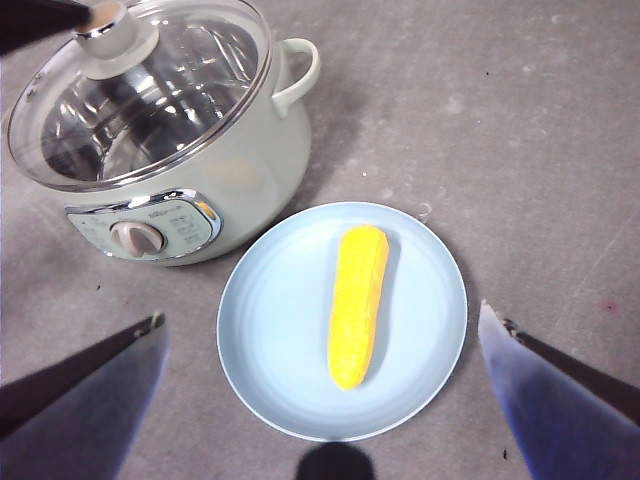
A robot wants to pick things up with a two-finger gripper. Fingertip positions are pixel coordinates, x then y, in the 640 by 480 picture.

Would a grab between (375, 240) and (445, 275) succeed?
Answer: No

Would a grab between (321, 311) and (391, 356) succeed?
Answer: Yes

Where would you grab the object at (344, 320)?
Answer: [[324, 308], [394, 310]]

